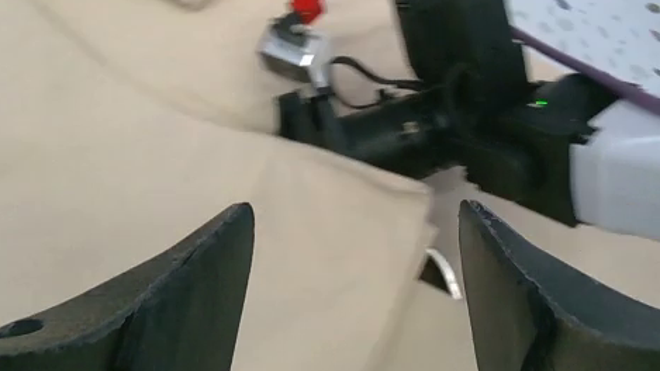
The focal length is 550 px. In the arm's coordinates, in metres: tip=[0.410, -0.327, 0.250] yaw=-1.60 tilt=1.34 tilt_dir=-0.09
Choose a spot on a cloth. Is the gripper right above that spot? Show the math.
Cloth: at (120, 118)
Going straight down, the gripper lands at: (277, 315)
Error right in the image ≈ -0.115 m
Error up in the image ≈ 0.131 m
Image right, in the arm's axes = (cos(yaw), sin(yaw)) = (cos(-1.60), sin(-1.60)) = (-0.029, -1.000)
Image up, in the arm's axes = (-sin(yaw), cos(yaw)) = (1.000, -0.029)
Move = error right × image right + error up × image up = -0.115 × (-0.029, -1.000) + 0.131 × (1.000, -0.029) = (0.134, 0.111) m
New position = tip + move = (0.410, -0.327) + (0.134, 0.111) = (0.544, -0.216) m
Length of the move = √(0.134² + 0.111²) = 0.174 m
Lined up (within 0.02 m)? 0.174 ≥ 0.02, so no
